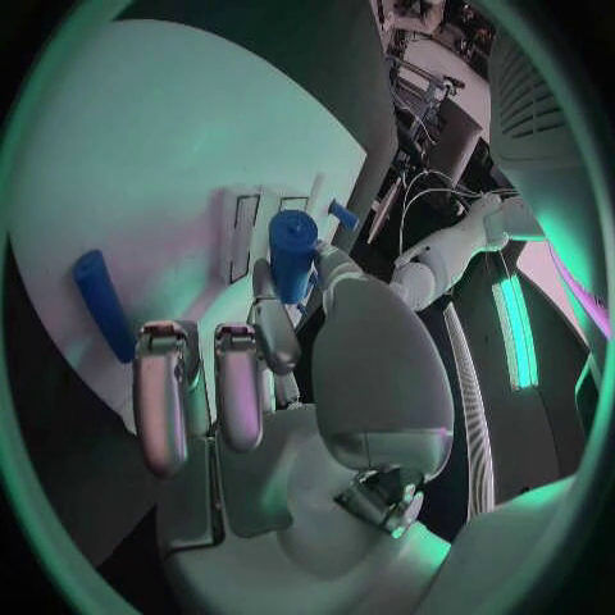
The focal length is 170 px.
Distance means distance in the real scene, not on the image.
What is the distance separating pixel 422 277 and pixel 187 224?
400 millimetres

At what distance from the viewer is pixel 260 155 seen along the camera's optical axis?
0.098m

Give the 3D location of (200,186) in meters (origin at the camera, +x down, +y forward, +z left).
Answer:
(-0.052, 0.076, 0.057)

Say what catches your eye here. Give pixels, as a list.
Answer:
- blue peg (101,304)

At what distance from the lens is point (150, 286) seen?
75mm

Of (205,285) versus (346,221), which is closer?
(205,285)

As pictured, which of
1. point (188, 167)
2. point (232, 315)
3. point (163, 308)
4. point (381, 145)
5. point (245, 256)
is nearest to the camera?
point (188, 167)

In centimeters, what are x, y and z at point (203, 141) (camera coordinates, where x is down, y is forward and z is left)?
(-6.7, 6.3, 5.1)

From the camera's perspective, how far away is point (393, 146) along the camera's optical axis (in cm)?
42.6

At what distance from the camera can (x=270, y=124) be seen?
8.9 centimetres

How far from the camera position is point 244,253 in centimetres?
12.2

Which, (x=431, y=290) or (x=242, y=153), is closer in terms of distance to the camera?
(x=242, y=153)

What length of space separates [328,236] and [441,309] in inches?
128.15

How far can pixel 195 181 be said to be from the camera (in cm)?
7.1

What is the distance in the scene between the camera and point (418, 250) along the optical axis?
346 millimetres

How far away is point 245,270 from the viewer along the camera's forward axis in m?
0.134

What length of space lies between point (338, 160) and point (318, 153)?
0.059 m
